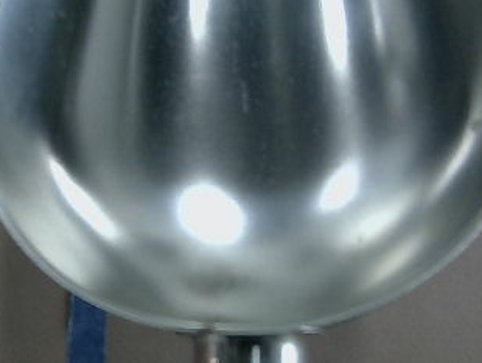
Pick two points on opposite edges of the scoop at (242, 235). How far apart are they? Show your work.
Physical size ≈ 8.7 cm
Opposite edges: (11, 235), (476, 235)
Size in the image = 476 - 11 = 465 px
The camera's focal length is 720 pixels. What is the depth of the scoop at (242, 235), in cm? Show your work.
Depth = focal length · physical size / size in the image = 720 · 8.7 / 465 = 13.5 cm
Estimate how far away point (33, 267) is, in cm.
19.2
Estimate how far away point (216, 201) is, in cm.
13.3
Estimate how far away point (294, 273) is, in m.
0.129
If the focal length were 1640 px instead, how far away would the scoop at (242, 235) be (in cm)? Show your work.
Depth = focal length · physical size / size in the image = 1640 · 8.7 / 465 = 30.7 cm
